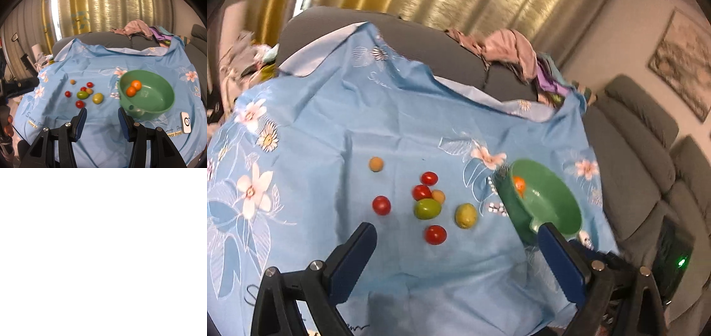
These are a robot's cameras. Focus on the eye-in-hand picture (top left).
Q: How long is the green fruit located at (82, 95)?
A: 0.049 m
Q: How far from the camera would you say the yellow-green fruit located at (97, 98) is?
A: 0.273 m
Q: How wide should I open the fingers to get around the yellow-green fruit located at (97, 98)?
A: 0.042 m
